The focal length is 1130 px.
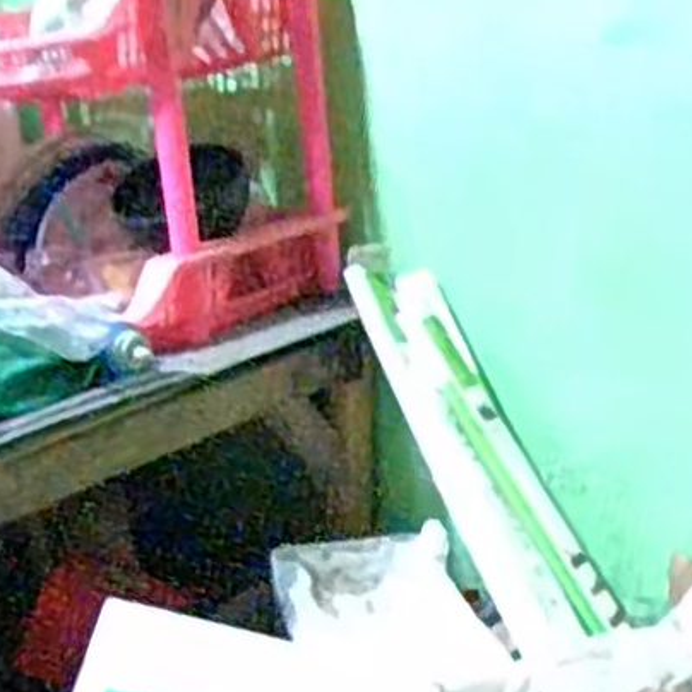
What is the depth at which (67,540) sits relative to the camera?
3.282 feet

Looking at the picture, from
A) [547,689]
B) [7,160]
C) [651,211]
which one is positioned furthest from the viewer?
[7,160]

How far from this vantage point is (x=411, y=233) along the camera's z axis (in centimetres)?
125.3

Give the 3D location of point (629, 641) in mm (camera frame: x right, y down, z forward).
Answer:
(264, 276, 1050)

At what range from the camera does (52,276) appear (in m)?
1.25

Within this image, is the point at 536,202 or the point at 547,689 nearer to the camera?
the point at 547,689

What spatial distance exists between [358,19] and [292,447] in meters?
0.46

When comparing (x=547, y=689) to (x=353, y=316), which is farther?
(x=353, y=316)

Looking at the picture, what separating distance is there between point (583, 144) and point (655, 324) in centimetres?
19.5

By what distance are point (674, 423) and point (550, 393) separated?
5.32 inches

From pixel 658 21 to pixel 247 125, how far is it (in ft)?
1.50

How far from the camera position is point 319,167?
49.54 inches

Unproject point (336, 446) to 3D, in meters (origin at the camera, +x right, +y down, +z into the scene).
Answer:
(-0.011, 0.112, 1.256)

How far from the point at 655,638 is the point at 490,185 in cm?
49.0

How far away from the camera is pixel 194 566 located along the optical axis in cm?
113.4

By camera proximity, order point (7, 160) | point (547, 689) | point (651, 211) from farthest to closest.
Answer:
point (7, 160) > point (651, 211) > point (547, 689)

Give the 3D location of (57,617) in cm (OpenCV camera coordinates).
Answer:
(-26.3, 24.7, 101.1)

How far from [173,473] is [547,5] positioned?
1.932 feet

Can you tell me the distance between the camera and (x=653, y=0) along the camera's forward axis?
109.5 cm

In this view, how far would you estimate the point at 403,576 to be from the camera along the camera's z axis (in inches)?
47.95

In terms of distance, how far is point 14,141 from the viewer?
4.705 ft

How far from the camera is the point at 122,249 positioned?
114.8 cm
